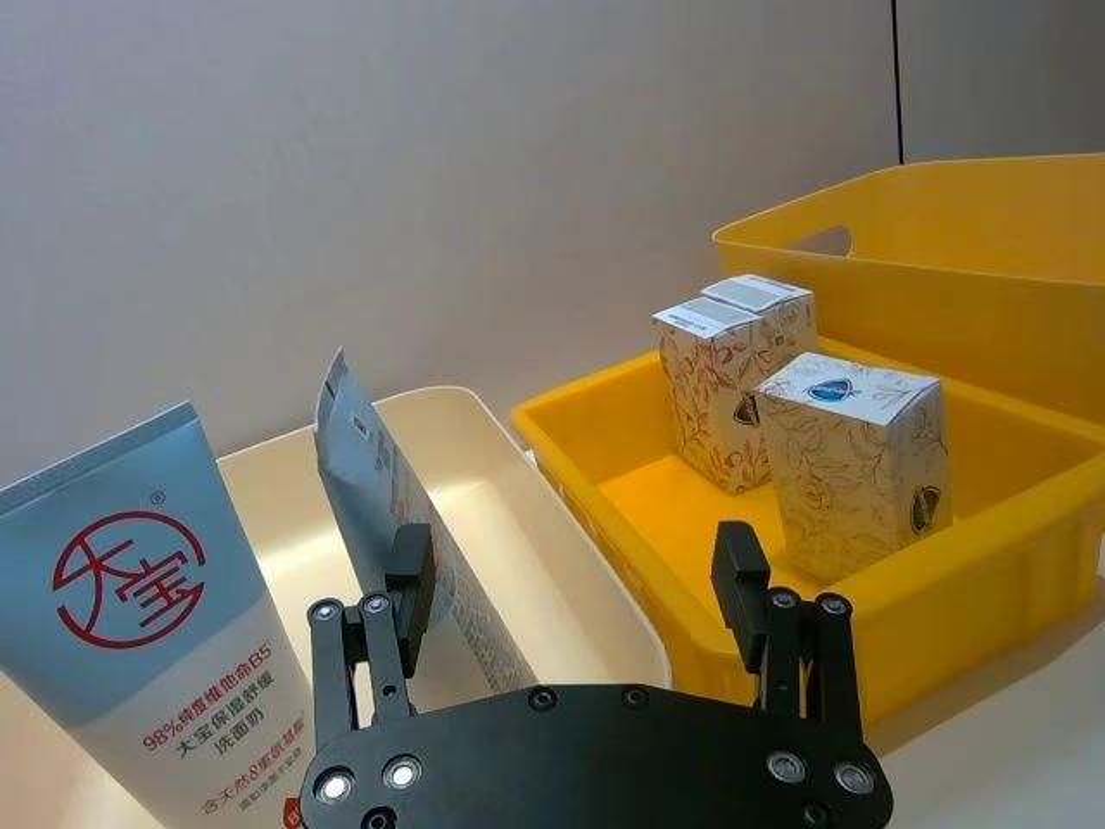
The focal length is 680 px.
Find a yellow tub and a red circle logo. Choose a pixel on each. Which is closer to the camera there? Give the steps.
Yellow tub: at (969, 277), depth ≈ 29.5 cm
Red circle logo: at (125, 570), depth ≈ 19.3 cm
Depths: 19.3 < 29.5
Closer to the camera: red circle logo
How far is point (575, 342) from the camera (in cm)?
51.1
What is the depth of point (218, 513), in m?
0.218
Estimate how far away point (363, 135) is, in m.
0.416
